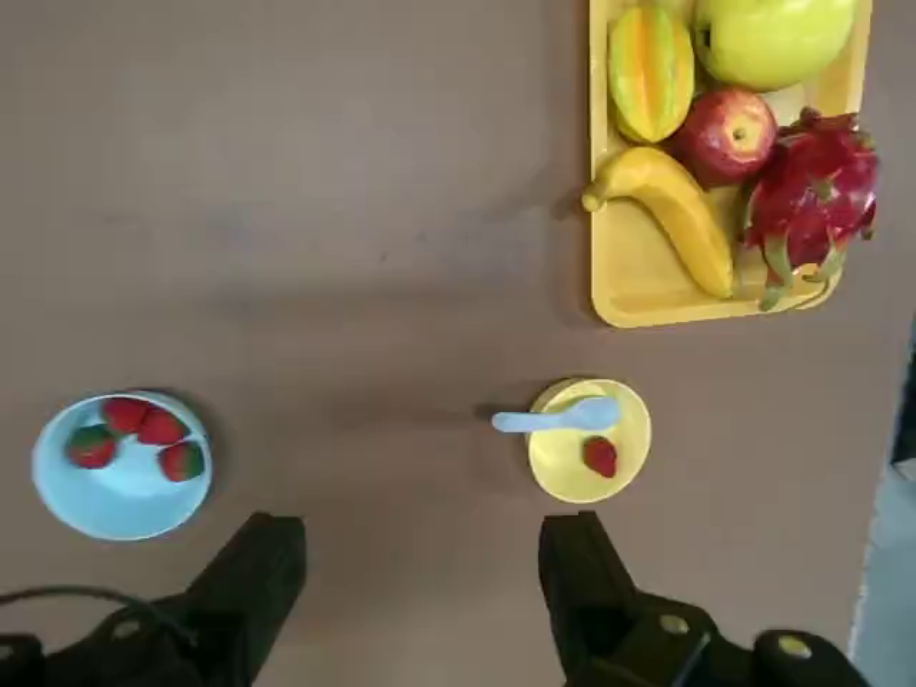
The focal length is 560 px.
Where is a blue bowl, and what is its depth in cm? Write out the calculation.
Pixel: (123, 497)
Edges: (122, 392), (122, 540)
Span in pixels = 540 - 392 = 148 px
Actual span ≈ 11.7 cm
Depth = focal length × actual span / span in pixels = 560 × 11.7 / 148 = 44.3 cm
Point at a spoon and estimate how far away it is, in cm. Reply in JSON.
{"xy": [556, 420], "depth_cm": 48.9}
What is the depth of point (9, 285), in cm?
41.2
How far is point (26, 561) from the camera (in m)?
0.458
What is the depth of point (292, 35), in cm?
41.8
